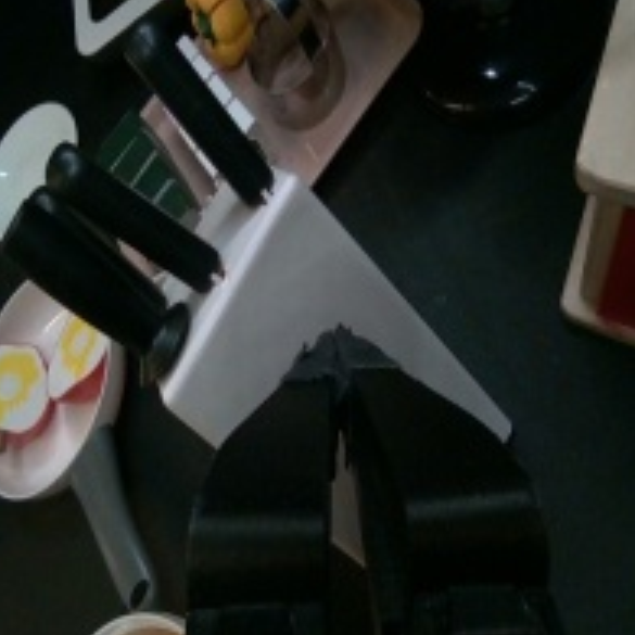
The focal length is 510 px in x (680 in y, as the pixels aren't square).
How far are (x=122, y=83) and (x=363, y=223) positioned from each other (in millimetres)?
245

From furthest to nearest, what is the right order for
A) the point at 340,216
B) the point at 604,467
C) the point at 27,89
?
the point at 27,89 > the point at 340,216 > the point at 604,467

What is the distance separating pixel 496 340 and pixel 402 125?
4.68 inches

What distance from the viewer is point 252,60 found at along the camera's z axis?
0.31m

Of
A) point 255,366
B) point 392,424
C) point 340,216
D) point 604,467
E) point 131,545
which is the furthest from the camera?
point 340,216

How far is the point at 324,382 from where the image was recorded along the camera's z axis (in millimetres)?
110

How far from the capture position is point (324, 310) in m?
0.18

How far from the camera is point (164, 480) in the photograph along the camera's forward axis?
311 mm

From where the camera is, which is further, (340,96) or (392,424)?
(340,96)

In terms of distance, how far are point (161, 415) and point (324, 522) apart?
0.886 ft

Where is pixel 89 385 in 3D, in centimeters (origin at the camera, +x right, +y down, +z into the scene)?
(-14.7, 3.3, 32.7)

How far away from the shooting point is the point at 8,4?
530 millimetres

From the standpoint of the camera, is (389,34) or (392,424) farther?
(389,34)

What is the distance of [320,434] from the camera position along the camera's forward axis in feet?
0.30

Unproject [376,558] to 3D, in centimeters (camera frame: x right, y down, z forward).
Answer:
(1.3, 3.9, 11.1)

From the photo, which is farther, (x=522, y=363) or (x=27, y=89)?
(x=27, y=89)

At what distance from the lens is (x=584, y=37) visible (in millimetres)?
277

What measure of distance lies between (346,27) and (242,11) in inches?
2.75

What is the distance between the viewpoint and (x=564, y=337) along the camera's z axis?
253mm

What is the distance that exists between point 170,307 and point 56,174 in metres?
0.05

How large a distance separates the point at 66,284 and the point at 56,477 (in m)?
0.20

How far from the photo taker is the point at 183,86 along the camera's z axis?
15.1 cm

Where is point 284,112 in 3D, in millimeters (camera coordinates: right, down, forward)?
(-20, -96, 317)
